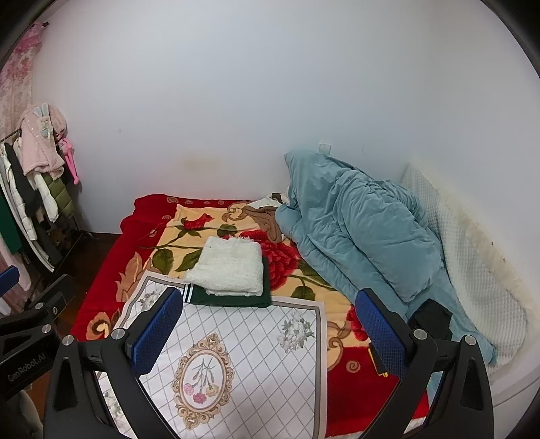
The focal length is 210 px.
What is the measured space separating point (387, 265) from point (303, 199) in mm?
665

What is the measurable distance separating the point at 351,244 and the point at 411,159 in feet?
3.966

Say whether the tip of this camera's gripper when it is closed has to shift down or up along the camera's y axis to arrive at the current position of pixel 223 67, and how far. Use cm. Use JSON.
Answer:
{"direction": "up", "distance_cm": 108.1}

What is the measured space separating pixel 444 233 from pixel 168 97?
2.141 m

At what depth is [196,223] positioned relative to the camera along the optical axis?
1418 millimetres

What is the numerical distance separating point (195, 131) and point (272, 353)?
4.680 feet

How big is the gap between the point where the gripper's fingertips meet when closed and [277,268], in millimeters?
1082

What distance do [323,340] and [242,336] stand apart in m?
0.388

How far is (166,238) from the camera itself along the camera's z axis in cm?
125.4

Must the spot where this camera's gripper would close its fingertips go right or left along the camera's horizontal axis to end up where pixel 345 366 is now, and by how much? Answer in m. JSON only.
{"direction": "right", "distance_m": 0.350}

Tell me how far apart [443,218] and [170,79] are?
2.130 m

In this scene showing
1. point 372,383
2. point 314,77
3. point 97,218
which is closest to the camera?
point 372,383

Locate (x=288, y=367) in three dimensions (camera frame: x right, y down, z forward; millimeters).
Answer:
(80, 603, 741)

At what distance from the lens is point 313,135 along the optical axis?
4.457 feet

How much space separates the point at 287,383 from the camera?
68.5 centimetres

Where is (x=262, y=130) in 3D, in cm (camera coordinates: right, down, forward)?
(-5.7, -69.8, 130.6)

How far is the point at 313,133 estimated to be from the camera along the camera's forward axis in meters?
1.349

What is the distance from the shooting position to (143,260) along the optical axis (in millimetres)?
1085

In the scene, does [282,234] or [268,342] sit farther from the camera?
[282,234]

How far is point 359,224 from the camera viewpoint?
3.344ft

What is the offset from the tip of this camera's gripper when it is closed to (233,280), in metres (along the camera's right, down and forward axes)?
(-0.164, 0.186, 0.741)

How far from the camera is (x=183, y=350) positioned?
0.736 meters

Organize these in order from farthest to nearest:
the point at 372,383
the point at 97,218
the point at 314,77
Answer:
the point at 97,218, the point at 314,77, the point at 372,383

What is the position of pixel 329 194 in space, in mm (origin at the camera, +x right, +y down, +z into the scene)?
(373, -224, 1230)

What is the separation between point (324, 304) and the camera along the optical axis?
1019 millimetres

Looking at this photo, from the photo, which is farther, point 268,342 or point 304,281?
point 304,281

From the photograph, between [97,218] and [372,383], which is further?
[97,218]
